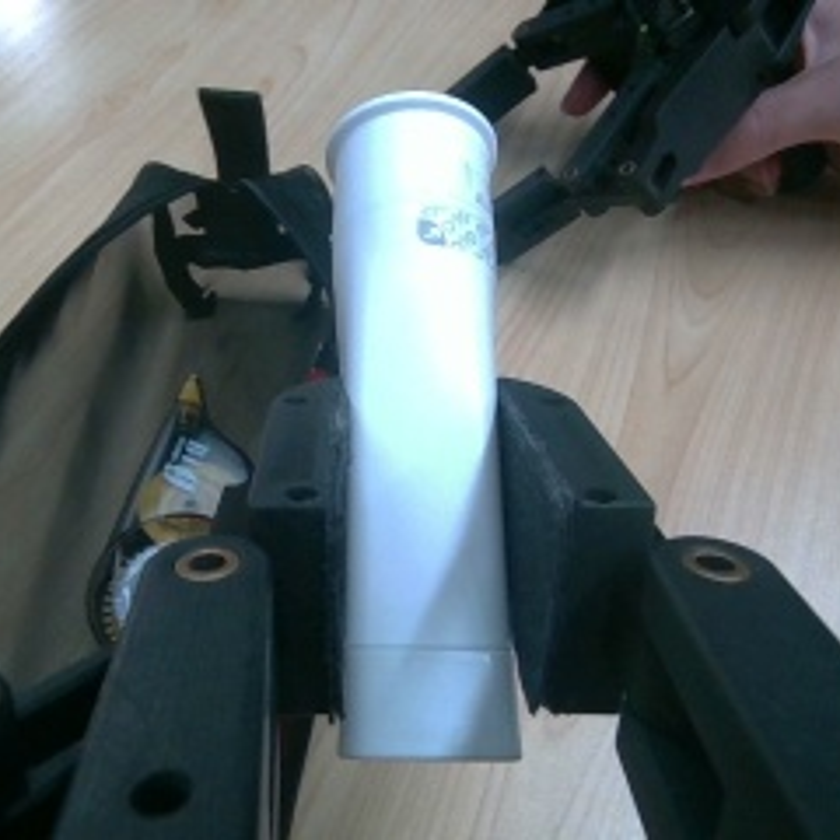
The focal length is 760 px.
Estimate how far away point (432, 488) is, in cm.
9.4
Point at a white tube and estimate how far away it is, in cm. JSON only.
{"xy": [414, 404], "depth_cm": 9.7}
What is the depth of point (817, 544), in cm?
22.5
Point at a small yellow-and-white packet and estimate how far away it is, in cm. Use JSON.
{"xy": [194, 477], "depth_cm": 23.0}
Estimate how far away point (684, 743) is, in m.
0.069
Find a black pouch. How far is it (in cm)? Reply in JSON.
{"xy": [50, 404], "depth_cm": 19.8}
